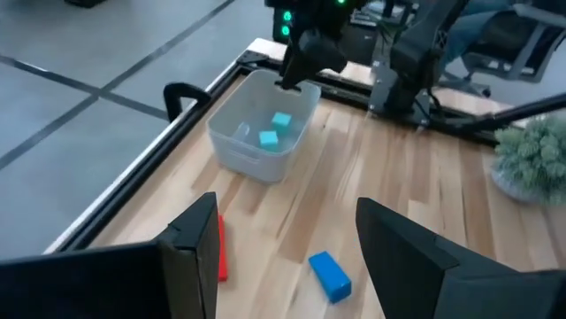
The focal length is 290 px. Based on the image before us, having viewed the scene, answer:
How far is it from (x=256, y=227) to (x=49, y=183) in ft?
4.997

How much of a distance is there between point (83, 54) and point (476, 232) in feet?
9.022

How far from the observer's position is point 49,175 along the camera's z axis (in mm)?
1462

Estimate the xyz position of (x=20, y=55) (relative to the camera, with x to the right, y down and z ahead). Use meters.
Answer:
(-1.983, -0.800, 2.132)

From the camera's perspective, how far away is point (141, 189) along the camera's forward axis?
44.7 centimetres

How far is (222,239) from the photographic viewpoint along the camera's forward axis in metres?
0.398

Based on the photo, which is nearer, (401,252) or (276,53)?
(401,252)

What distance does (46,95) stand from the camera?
1859 mm

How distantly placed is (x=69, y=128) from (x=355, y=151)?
6.004 ft

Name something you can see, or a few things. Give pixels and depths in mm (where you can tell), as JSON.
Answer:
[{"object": "blue block", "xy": [330, 275], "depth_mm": 366}, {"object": "red bar", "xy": [221, 250]}]

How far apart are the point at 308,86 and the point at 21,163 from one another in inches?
67.97

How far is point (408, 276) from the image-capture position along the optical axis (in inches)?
2.86

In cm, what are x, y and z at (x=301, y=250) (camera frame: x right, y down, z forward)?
(2.3, 12.4, 40.5)

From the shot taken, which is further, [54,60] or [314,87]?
[54,60]

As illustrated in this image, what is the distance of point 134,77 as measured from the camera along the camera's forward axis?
2.079 m

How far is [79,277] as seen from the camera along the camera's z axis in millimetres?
40

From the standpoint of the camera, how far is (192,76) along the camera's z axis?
2.164 meters

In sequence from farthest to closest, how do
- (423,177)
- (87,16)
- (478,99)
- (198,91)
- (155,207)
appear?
(87,16), (478,99), (198,91), (423,177), (155,207)
